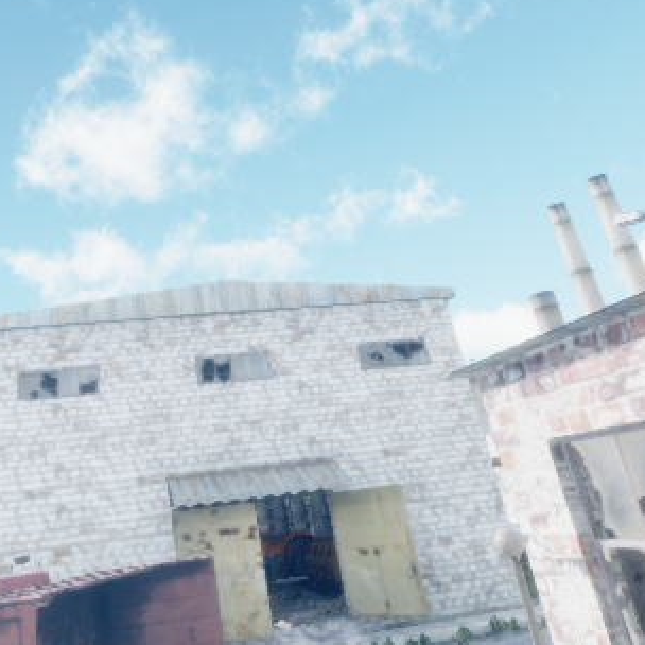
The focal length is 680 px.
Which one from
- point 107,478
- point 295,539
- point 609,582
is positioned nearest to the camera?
point 609,582

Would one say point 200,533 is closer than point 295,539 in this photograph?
Yes

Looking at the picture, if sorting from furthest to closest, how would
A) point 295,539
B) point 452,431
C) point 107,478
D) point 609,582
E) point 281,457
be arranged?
point 295,539 → point 452,431 → point 281,457 → point 107,478 → point 609,582

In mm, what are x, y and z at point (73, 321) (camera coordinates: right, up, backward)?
(-9146, -55, -23706)

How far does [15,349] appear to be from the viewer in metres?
23.0

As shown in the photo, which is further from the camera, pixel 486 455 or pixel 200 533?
pixel 486 455

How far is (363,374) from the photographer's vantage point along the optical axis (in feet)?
89.9

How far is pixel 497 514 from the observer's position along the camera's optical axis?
2762cm

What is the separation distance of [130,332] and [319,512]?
75.4 feet

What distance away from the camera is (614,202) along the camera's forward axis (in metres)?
80.3

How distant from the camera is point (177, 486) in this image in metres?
23.2

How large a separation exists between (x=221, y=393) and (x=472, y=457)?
31.7ft

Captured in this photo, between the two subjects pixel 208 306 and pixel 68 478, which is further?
pixel 208 306

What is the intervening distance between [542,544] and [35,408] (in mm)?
19964

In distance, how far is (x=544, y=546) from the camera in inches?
264

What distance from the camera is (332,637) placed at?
76.0 feet

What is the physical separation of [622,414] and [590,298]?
83282 millimetres

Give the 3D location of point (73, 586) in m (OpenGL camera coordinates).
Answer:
(-4.55, -4.72, -12.28)

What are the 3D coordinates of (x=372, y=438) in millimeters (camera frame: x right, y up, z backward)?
(1494, -4133, -26789)

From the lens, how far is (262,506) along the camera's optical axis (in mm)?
56228

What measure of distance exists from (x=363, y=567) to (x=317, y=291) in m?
9.72

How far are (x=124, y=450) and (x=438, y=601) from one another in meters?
11.8

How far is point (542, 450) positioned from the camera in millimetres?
6551
